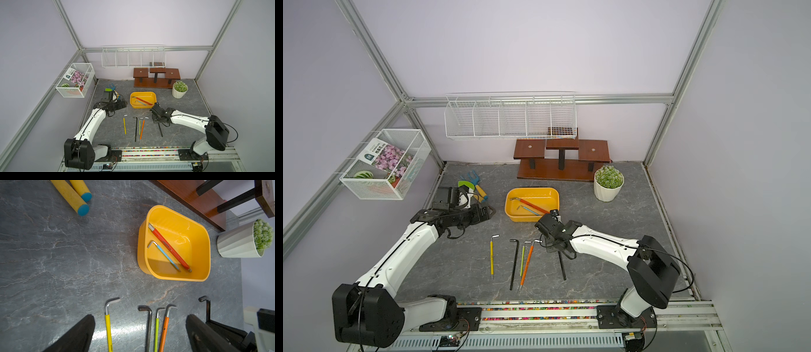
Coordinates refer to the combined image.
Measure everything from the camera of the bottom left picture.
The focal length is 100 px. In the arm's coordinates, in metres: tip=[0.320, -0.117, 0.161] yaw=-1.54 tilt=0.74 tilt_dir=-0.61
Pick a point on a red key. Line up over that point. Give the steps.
Red key: pixel (169, 247)
Going straight down, the gripper lands at: (108, 294)
Offset right in the picture ≈ 0.178 m
Offset up in the picture ≈ 0.124 m
Picture right, in the arm's axes = (cos(yaw), sin(yaw)) = (cos(-1.54), sin(-1.54)) = (0.031, -1.000)
Picture up, in the arm's axes = (-sin(yaw), cos(yaw)) = (1.000, 0.031)
Move = offset right × picture right + offset up × picture up = 0.178 × (0.031, -1.000) + 0.124 × (1.000, 0.031) = (0.130, -0.174) m
New position = tip + move = (0.320, -0.117) + (0.130, -0.174) = (0.450, -0.291) m
Distance to move = √(0.130² + (-0.174)²) = 0.217 m
Already lined up (within 0.02 m)? 0.217 ≥ 0.02, so no
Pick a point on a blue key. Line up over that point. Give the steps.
Blue key: pixel (167, 256)
Going straight down, the gripper lands at: (108, 294)
Offset right in the picture ≈ 0.173 m
Offset up in the picture ≈ 0.097 m
Picture right, in the arm's axes = (cos(yaw), sin(yaw)) = (cos(-1.54), sin(-1.54)) = (0.031, -1.000)
Picture up, in the arm's axes = (-sin(yaw), cos(yaw)) = (1.000, 0.031)
Move = offset right × picture right + offset up × picture up = 0.173 × (0.031, -1.000) + 0.097 × (1.000, 0.031) = (0.102, -0.170) m
New position = tip + move = (0.320, -0.117) + (0.102, -0.170) = (0.422, -0.287) m
Distance to move = √(0.102² + (-0.170)²) = 0.198 m
Already lined up (within 0.02 m)? 0.198 ≥ 0.02, so no
